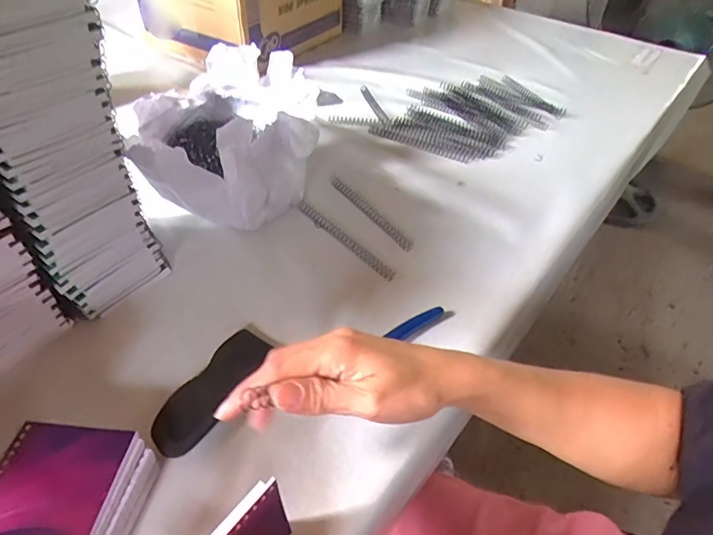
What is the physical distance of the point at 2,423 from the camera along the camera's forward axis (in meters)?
0.361

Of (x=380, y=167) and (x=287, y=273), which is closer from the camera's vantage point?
(x=287, y=273)

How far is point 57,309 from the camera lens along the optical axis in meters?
0.420

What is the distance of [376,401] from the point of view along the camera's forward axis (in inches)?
10.38

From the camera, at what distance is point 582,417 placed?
307 mm

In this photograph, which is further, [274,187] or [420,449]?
[274,187]

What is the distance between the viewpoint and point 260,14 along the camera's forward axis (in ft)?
2.596

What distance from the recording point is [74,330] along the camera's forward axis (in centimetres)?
43.7

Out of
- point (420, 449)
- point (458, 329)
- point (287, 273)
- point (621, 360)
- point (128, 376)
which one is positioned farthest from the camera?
point (621, 360)

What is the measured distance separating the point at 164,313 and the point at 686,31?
67.37 inches

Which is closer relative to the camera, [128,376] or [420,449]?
[420,449]

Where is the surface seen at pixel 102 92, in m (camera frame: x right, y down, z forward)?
(-0.191, -0.132, 0.354)

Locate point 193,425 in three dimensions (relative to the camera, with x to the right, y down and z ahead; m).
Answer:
(-0.126, 0.122, 0.363)

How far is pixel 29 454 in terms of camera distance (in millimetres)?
310

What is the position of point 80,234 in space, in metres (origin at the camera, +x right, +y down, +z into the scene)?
(-0.232, -0.028, 0.396)

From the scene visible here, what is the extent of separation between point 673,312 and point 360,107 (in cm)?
139.2

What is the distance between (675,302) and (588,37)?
1.016 m

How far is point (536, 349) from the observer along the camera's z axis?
5.013 feet

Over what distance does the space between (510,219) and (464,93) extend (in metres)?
0.322

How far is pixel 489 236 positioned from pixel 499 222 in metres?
0.037

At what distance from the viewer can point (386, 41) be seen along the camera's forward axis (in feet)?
3.358

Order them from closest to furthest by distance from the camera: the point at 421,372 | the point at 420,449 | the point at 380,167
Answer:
the point at 421,372 < the point at 420,449 < the point at 380,167

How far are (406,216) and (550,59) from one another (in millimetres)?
630
